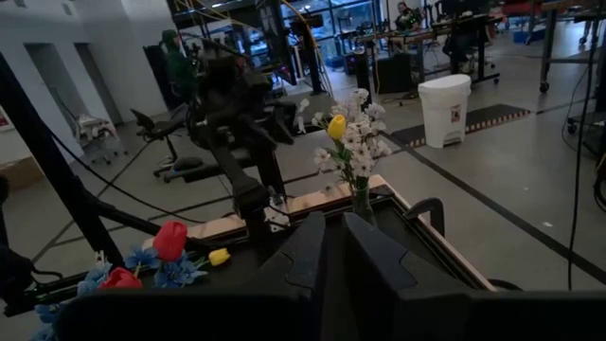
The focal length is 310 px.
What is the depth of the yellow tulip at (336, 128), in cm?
53.3
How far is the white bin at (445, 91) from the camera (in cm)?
291.6
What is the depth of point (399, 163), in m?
2.869
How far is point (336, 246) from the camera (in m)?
0.718
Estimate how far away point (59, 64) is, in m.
4.865
